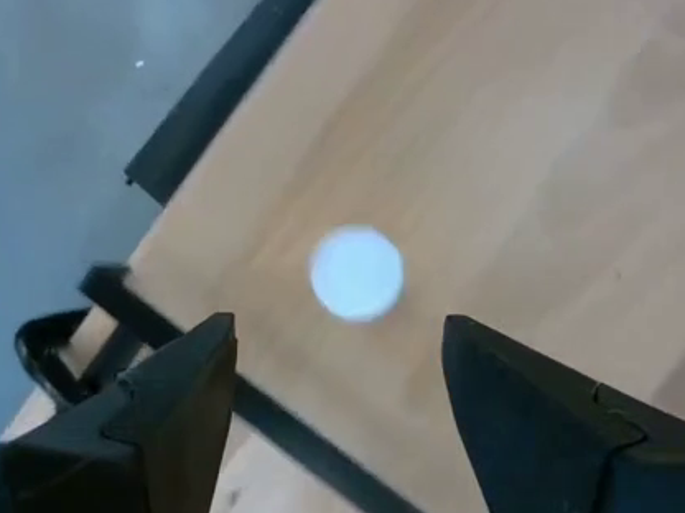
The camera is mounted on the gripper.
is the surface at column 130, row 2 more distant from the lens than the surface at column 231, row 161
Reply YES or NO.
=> YES
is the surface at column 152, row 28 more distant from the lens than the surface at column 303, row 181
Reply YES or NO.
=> YES
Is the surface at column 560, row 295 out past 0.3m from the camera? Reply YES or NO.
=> NO
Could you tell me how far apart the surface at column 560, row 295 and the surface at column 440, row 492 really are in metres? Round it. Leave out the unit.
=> 0.09
